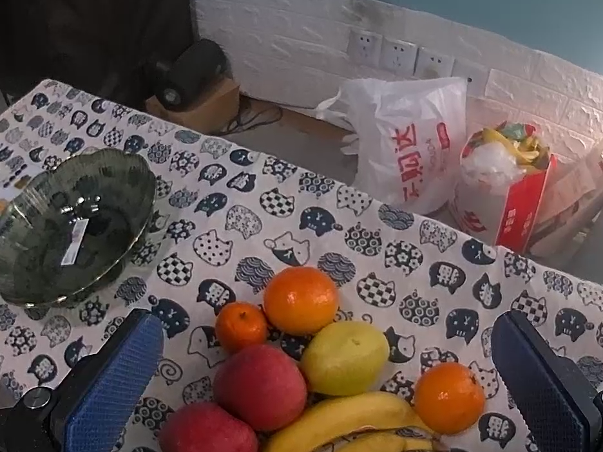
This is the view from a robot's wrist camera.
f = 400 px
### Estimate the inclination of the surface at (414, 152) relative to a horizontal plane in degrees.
59°.

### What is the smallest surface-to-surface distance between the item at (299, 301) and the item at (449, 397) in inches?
3.7 inches.

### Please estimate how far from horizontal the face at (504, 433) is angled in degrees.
0°.

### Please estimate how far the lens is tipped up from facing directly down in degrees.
35°.

